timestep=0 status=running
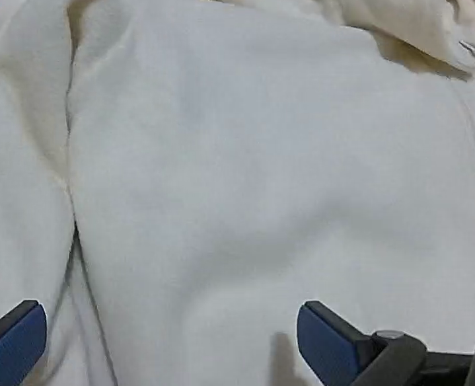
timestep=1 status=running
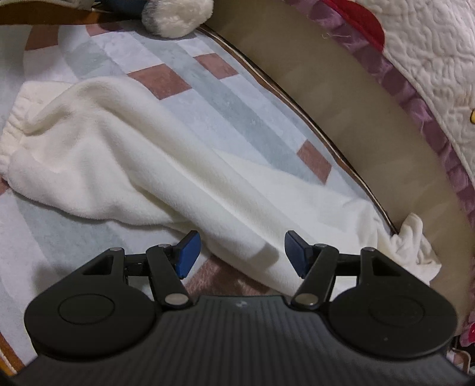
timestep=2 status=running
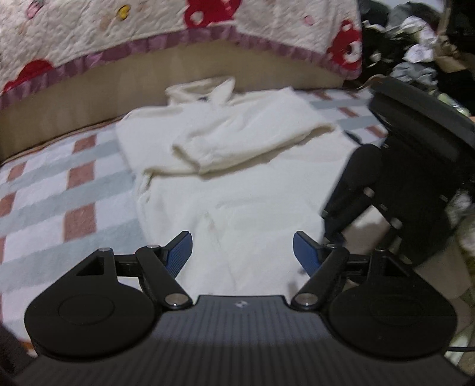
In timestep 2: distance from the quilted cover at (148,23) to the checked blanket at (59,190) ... 44.7 centimetres
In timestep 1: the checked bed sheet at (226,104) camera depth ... 30.9 centimetres
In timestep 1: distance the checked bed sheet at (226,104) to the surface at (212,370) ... 31.6 centimetres
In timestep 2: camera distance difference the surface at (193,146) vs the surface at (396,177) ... 27.4 centimetres
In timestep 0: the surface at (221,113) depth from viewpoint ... 22.7 centimetres
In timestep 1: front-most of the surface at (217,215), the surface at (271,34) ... the surface at (217,215)
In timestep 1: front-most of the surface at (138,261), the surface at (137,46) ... the surface at (138,261)
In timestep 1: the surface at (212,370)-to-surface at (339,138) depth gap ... 38.4 centimetres
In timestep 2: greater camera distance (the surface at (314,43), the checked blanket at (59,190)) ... the surface at (314,43)
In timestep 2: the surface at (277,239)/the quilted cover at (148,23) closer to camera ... the surface at (277,239)
